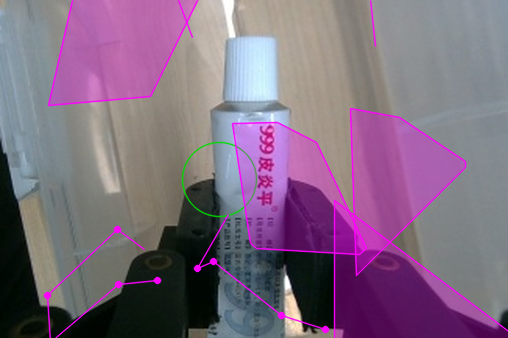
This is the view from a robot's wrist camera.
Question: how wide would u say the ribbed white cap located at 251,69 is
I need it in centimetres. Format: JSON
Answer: {"value_cm": 1.4}

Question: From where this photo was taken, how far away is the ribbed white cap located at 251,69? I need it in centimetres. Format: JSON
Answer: {"value_cm": 8.9}

